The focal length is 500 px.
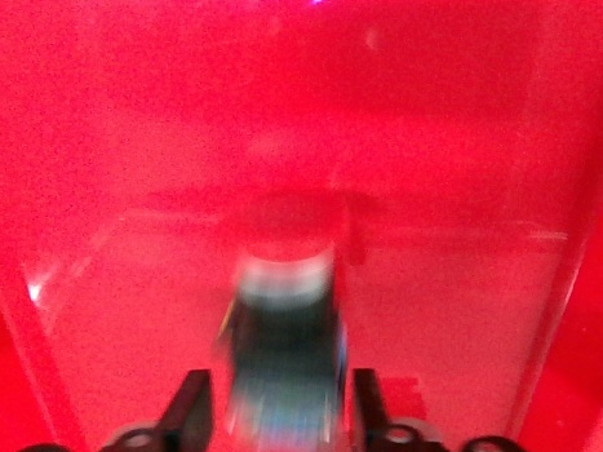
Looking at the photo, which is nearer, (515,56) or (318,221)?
(515,56)

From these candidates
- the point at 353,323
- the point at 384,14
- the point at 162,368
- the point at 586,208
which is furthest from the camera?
the point at 162,368

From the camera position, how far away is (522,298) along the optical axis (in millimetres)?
182

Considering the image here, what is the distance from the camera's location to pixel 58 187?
171mm

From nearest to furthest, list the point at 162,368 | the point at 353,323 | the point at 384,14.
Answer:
the point at 384,14 < the point at 353,323 < the point at 162,368

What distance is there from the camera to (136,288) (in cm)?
19.1

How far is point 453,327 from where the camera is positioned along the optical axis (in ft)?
0.626

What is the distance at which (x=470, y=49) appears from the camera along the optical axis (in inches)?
5.49

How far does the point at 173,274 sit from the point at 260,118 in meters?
0.070

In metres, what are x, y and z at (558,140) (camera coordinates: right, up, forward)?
(0.079, 0.026, 0.151)

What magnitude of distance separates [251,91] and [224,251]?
0.059 meters

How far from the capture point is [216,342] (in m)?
0.203

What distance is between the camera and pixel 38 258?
187 mm

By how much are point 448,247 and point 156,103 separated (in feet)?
0.351

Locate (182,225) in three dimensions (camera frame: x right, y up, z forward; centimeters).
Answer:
(-4.1, 0.0, 17.5)

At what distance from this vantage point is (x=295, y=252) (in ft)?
0.583

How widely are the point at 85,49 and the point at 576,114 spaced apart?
14.6cm

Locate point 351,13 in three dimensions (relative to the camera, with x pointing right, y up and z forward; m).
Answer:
(0.014, 0.058, 0.137)

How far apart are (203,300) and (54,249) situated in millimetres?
57

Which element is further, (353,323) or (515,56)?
(353,323)

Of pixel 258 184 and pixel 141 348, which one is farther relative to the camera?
pixel 141 348

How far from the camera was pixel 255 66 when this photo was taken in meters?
0.146

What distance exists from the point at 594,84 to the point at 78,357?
0.215m
